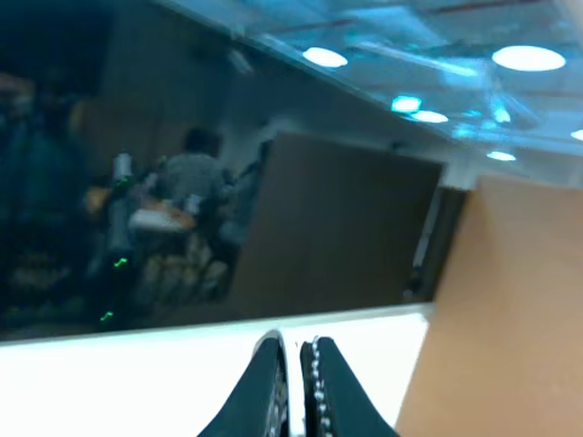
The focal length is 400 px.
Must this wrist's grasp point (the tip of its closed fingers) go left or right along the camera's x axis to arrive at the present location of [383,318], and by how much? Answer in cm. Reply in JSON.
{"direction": "right", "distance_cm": 21.1}

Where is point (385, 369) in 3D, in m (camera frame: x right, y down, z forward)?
(0.229, 0.368, 0.954)

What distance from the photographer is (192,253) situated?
608 millimetres

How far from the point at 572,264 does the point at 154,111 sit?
0.840 m

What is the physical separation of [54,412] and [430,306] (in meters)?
0.847

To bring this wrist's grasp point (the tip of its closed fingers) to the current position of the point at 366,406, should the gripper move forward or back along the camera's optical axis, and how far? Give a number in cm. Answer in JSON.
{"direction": "back", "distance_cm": 3.3}

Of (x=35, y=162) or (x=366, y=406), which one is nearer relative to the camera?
(x=366, y=406)

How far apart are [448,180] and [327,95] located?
42.6 centimetres

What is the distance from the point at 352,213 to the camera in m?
0.784

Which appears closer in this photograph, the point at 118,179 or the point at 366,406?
the point at 366,406

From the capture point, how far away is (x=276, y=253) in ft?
2.295

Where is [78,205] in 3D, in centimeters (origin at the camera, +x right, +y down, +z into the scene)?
(-27.1, -1.6, 50.4)

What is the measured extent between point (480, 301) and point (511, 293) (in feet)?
0.248

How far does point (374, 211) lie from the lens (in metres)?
0.818

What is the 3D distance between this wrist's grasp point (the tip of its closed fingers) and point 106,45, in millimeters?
500

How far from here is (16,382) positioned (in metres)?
0.456

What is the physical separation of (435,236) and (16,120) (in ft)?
2.772

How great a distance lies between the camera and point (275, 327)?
0.728 m

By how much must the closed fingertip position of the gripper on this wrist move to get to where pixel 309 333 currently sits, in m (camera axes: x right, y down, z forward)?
(0.034, 0.192, 0.682)

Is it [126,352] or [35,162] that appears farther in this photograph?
[126,352]

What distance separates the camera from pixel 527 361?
83.9cm

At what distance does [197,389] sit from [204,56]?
0.491 meters

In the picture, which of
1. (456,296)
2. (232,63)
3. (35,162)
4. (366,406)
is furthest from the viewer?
(456,296)

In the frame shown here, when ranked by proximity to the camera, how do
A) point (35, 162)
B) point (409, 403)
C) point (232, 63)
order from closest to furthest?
point (35, 162), point (232, 63), point (409, 403)

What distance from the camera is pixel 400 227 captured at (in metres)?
0.879

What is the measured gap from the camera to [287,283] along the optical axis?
2.402ft

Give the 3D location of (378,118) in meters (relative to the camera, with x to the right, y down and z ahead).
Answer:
(0.167, -0.193, 0.757)
